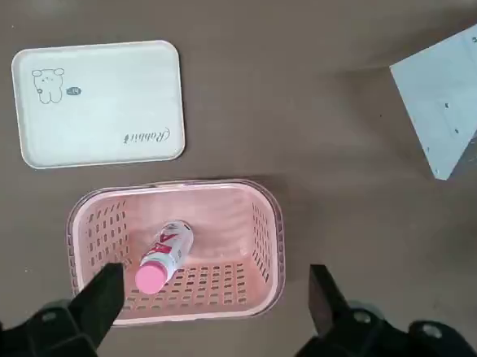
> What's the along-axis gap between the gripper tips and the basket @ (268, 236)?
11.8 inches
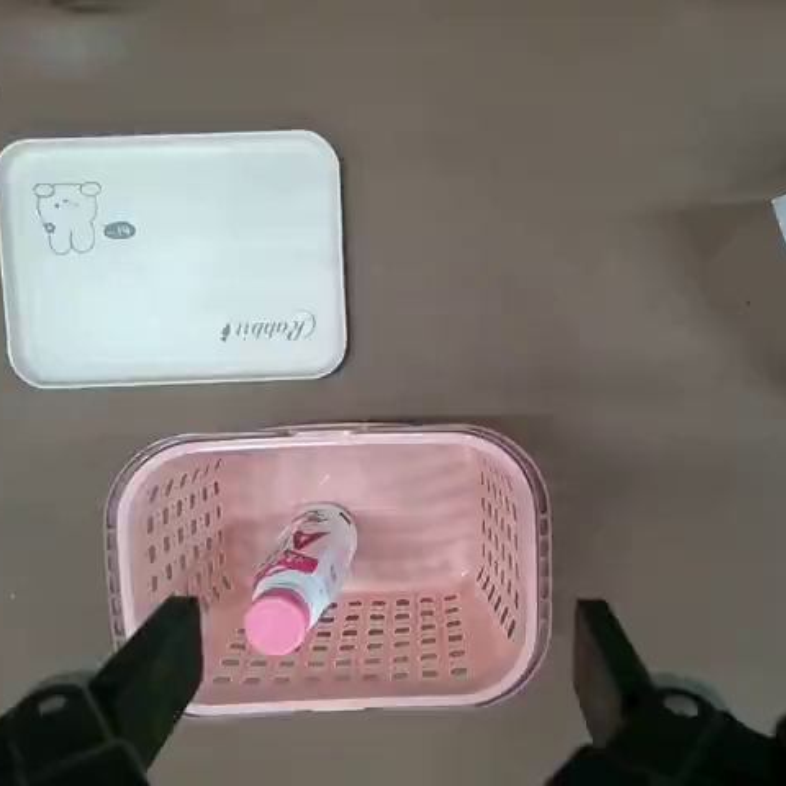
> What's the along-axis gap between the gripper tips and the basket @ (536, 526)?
10.5 inches
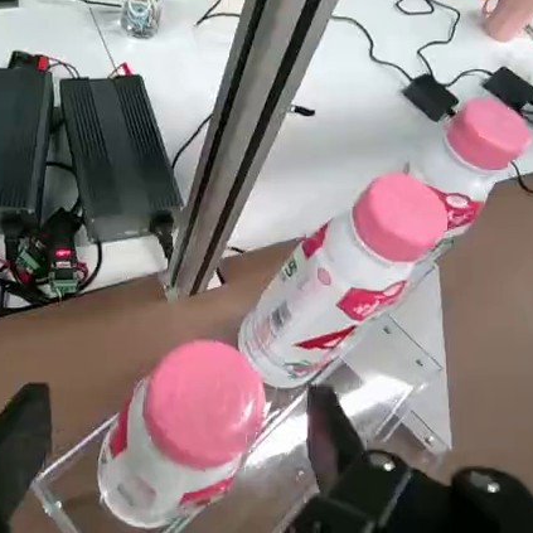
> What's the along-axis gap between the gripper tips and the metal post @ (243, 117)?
8.4 inches
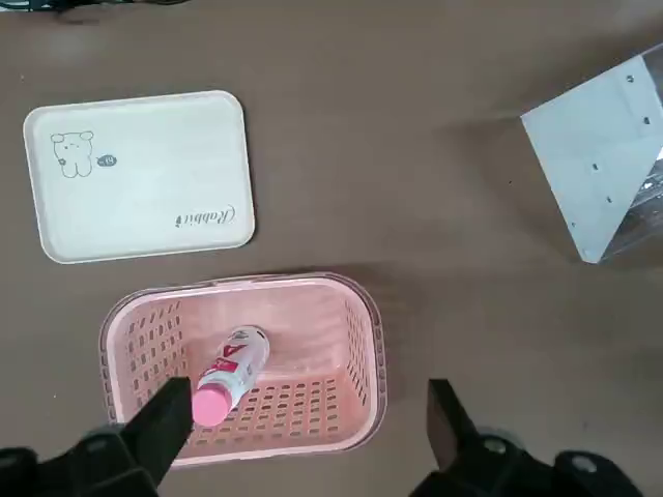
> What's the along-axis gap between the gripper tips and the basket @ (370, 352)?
10.3 inches
